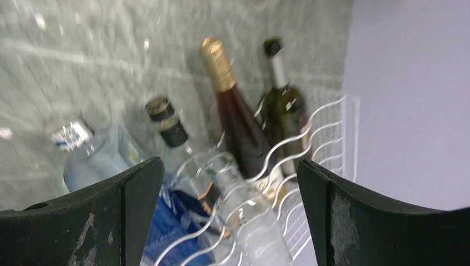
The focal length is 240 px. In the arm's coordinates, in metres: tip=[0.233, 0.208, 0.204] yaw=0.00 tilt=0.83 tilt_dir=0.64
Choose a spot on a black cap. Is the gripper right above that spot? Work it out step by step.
Black cap: pixel (273, 44)
Where the gripper would land: (127, 98)
Offset right in the picture: about 0.189 m
Offset up in the picture: about 0.054 m
Picture right, in the arm's axes = (cos(yaw), sin(yaw)) = (cos(0.00), sin(0.00)) = (1.000, 0.000)
Picture up, in the arm's axes = (-sin(yaw), cos(yaw)) = (0.000, 1.000)
Move = offset right * picture right + offset up * picture up = 0.189 * (1.000, 0.000) + 0.054 * (0.000, 1.000) = (0.189, 0.054) m
New position = tip + move = (0.233, 0.208) + (0.189, 0.054) = (0.422, 0.262) m
Length of the move = sqrt(0.189^2 + 0.054^2) = 0.197 m
Lined up (within 0.02 m)? 0.197 >= 0.02, so no
